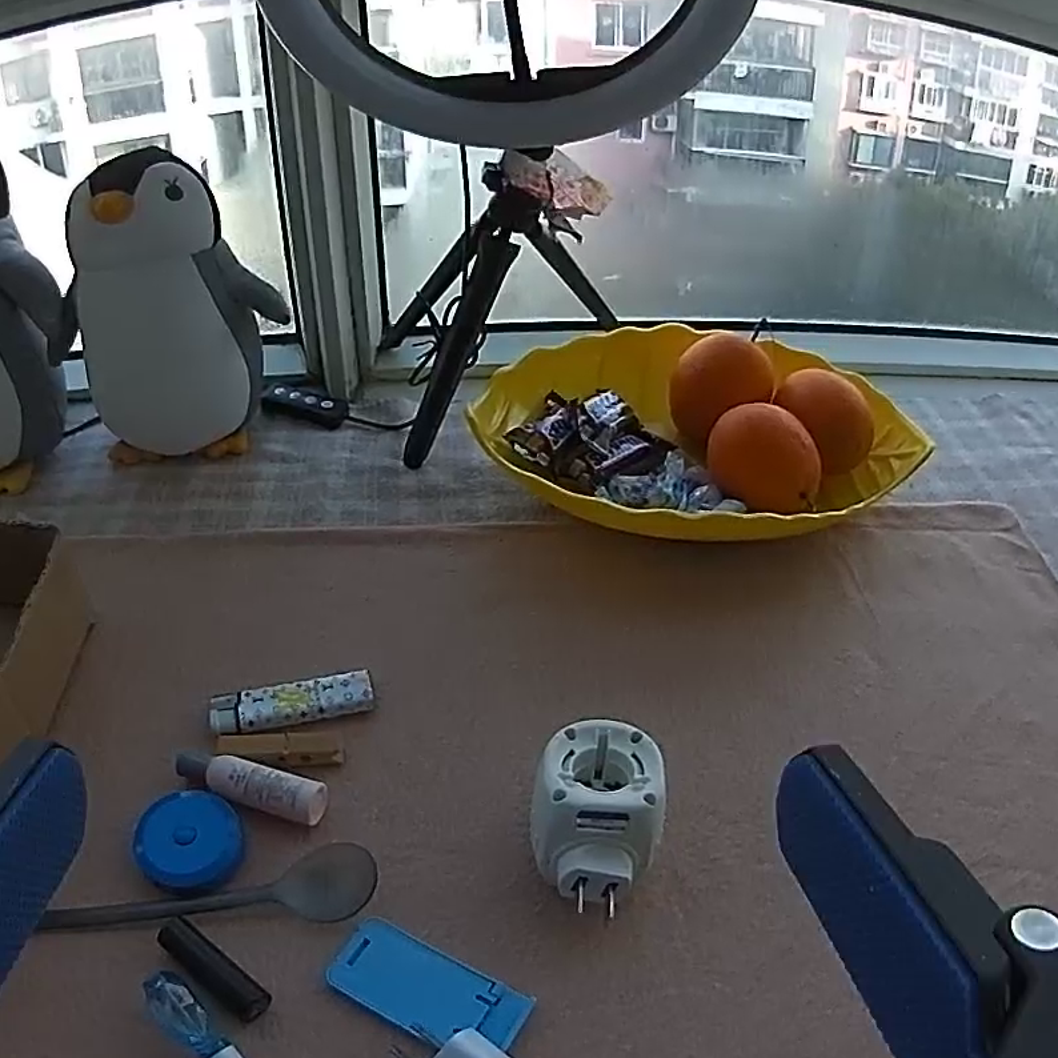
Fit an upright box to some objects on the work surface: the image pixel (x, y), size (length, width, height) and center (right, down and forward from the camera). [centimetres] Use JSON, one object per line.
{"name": "white plug adapter", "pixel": [597, 808], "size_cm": [7.5, 4.9, 5.0], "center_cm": [2.8, 11.6, 32.0]}
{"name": "white tube", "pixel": [241, 781], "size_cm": [7.1, 1.7, 2.0], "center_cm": [-12.1, 11.6, 33.5]}

